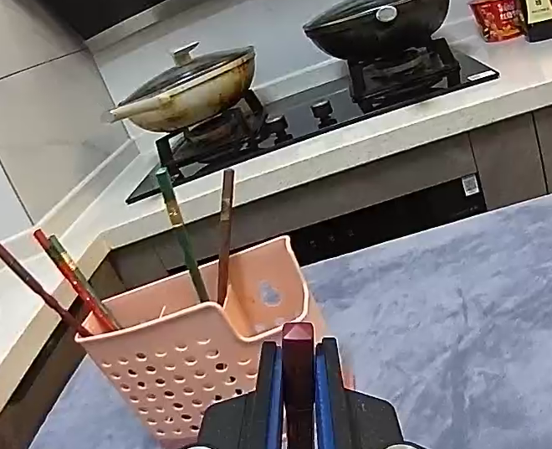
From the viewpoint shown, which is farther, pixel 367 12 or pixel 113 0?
pixel 113 0

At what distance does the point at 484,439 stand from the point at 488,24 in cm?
105.5

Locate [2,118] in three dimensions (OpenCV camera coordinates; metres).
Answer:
(-0.558, -0.215, 0.937)

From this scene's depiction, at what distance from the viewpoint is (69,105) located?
119.4cm

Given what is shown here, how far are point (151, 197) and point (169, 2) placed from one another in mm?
575

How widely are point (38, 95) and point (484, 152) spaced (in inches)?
37.38

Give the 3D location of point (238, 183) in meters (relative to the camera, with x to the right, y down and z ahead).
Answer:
(-0.062, -0.069, 0.866)

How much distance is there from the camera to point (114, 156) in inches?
52.55

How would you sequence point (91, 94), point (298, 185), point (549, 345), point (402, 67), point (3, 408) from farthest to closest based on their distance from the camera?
point (91, 94) → point (402, 67) → point (298, 185) → point (3, 408) → point (549, 345)

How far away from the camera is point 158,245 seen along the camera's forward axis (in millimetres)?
939

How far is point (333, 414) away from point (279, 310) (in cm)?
33.1

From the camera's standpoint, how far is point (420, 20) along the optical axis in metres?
0.916

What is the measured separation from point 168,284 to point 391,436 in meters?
0.359

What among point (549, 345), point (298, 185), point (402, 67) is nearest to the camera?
point (549, 345)

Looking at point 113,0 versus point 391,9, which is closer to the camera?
point 391,9

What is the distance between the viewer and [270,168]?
858 millimetres

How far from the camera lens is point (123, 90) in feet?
4.650

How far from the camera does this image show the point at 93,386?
1.969 feet

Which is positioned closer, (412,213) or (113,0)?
(412,213)

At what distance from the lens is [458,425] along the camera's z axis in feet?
1.117

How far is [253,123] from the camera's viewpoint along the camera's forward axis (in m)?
1.113

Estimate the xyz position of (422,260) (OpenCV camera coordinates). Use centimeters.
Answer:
(16.1, 3.9, 55.4)

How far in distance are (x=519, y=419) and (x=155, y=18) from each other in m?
1.271
